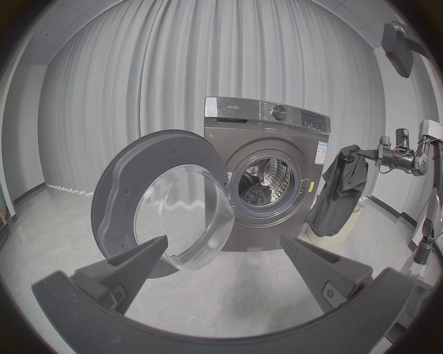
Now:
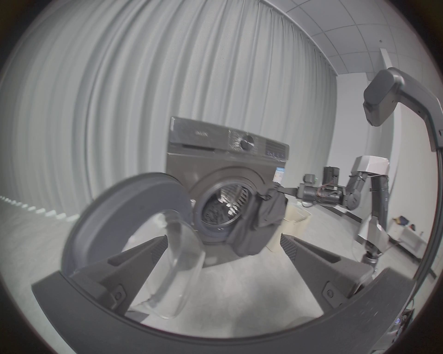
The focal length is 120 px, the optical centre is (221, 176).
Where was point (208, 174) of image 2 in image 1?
[243, 145]
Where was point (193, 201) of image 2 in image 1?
[230, 174]
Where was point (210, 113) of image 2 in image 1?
hidden
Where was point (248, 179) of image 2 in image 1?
[286, 153]
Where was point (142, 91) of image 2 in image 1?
[183, 89]
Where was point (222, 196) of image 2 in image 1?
[264, 178]
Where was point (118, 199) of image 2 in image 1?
[155, 138]
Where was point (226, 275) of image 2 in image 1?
[262, 264]
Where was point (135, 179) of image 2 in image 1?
[171, 130]
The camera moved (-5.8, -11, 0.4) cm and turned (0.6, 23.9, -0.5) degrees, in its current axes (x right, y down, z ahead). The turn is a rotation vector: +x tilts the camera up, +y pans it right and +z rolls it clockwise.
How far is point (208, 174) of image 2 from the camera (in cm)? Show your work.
In image 1: (243, 145)
Lens distortion: small
Without the rotation = (243, 145) rotated by (-0.6, -23.9, 0.5) degrees = (192, 146)
Parallax in y = 146 − 174 = -28 px
Pixels from centre = 146 − 176 = -30 px
Depth = (focal length × move down − pixels from centre × move ahead) / parallax = (120 × (-11) − (-30) × 0.4) / (-28) = (-1320 − (-12)) / (-28) = -1308 / (-28) = 46.7 cm
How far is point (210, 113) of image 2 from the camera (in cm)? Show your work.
In image 1: hidden, so can't triangulate
Estimated depth ≈ 90.4 cm
